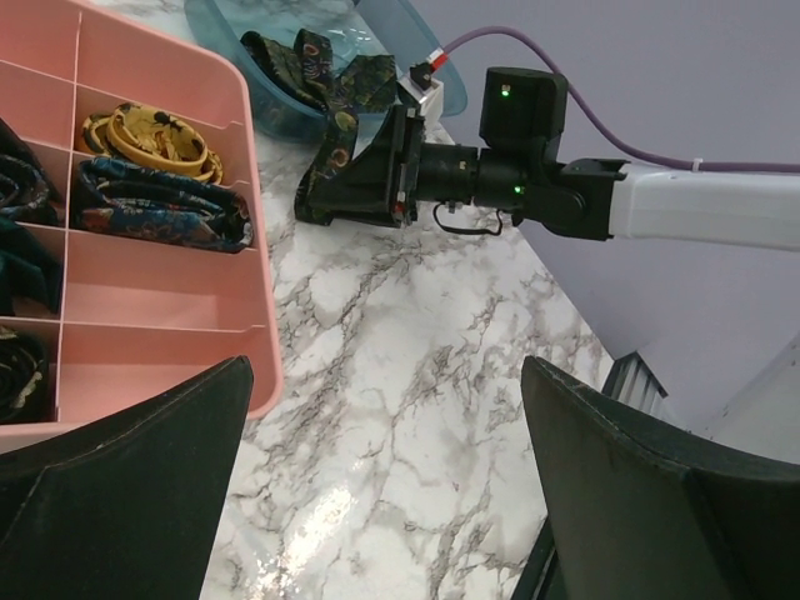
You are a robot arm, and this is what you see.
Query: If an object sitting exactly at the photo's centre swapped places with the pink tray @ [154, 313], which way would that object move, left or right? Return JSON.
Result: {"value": "left"}
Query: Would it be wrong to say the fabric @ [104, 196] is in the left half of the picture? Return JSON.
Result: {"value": "no"}
